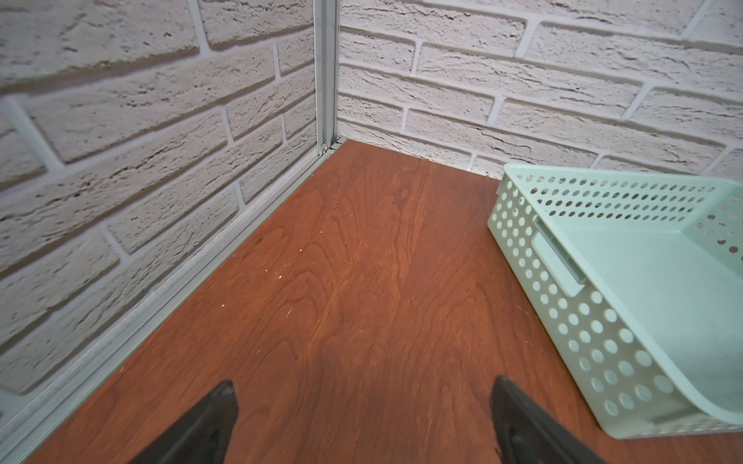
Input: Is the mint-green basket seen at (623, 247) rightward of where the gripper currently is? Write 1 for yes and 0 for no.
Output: 1
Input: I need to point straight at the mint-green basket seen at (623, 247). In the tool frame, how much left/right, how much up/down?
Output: 34.1 centimeters right, then 7.9 centimeters down
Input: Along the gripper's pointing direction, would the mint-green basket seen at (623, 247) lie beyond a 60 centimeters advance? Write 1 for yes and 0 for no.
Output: 0
